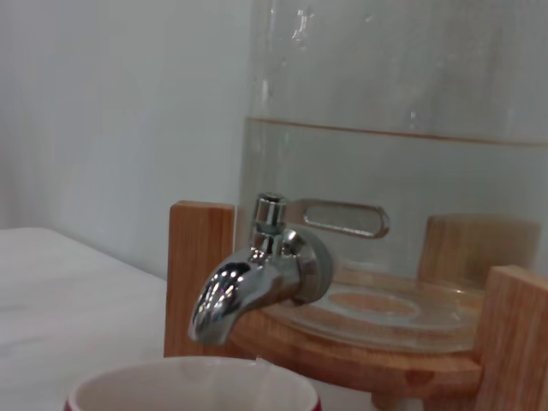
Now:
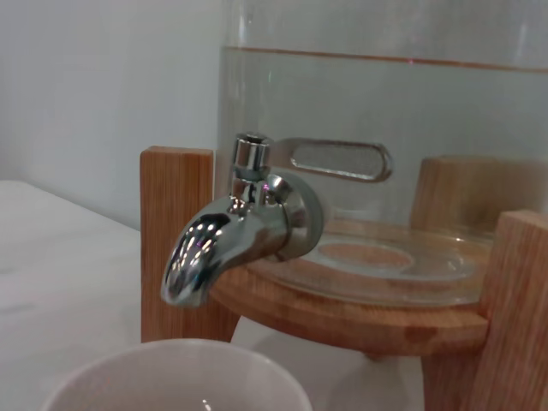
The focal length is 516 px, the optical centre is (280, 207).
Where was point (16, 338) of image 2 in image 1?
[44, 377]
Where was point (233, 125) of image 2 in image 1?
[254, 186]
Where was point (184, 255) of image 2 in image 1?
[209, 299]
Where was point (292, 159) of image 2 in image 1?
[305, 217]
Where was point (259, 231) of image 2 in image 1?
[275, 279]
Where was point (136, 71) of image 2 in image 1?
[164, 129]
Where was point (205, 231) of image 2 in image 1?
[228, 278]
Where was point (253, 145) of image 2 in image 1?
[272, 204]
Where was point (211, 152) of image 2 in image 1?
[232, 207]
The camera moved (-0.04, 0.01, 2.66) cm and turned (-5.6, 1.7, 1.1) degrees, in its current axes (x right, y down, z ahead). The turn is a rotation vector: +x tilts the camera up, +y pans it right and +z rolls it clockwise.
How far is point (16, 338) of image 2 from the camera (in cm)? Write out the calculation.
Match in image 1: (44, 377)
Lens distortion: small
With the camera's turn undone = (44, 377) rotated by (5.6, -1.7, -1.1) degrees = (35, 329)
Disparity in x = 35 − 16 = 19 px
Pixels from centre = 35 − 280 = -245 px
Depth = (focal length × move right − pixels from centre × move ahead) / disparity = (516 × (-0.04) − (-245) × 2.66) / 19 = (-20.64 − (-651.7)) / 19 = 631.06 / 19 = 33.2 cm
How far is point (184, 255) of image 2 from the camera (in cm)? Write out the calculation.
Match in image 1: (209, 299)
Lens distortion: small
With the camera's turn undone = (209, 299) rotated by (5.6, -1.7, -1.1) degrees = (196, 249)
Disparity in x = 196 − 184 = 12 px
Pixels from centre = 196 − 280 = -84 px
Depth = (focal length × move right − pixels from centre × move ahead) / disparity = (516 × (-0.04) − (-84) × 2.66) / 12 = (-20.64 − (-223.44)) / 12 = 202.8 / 12 = 16.9 cm
